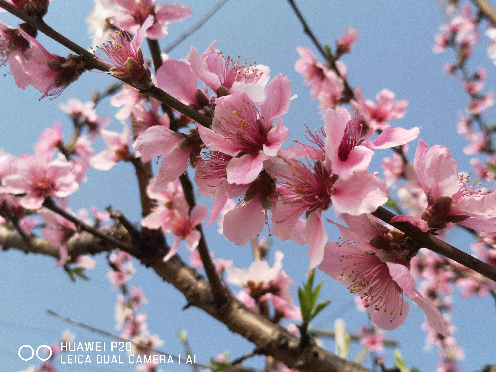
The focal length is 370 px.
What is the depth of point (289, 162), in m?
0.097
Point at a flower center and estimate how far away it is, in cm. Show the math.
Location: (350, 137)
Endpoints: (341, 160), (357, 110)
Size in the image = sqrt((357 - 341)**2 + (160 - 110)**2) = 52 px
Real size ~ 1.5 cm
Distance = focal length * real size / size in the image = 370 * 1.5 / 52 = 10.7 cm
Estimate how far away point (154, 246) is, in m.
0.200
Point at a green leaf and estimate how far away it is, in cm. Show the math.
Location: (304, 303)
Endpoints: (300, 287), (307, 320)
Size in the image = sqrt((307 - 300)**2 + (320 - 287)**2) = 34 px
Real size ~ 1.5 cm
Distance = focal length * real size / size in the image = 370 * 1.5 / 34 = 16.3 cm
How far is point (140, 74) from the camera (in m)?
0.104
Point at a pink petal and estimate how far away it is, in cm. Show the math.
Location: (315, 238)
Endpoints: (314, 267), (315, 210)
Size in the image = sqrt((315 - 314)**2 + (267 - 210)**2) = 57 px
Real size ~ 1.4 cm
Distance = focal length * real size / size in the image = 370 * 1.4 / 57 = 9.1 cm
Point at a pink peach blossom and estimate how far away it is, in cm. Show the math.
Location: (378, 284)
Endpoints: (325, 246), (448, 335)
Size in the image = sqrt((448 - 325)**2 + (335 - 246)**2) = 152 px
Real size ~ 4.5 cm
Distance = focal length * real size / size in the image = 370 * 4.5 / 152 = 11.0 cm
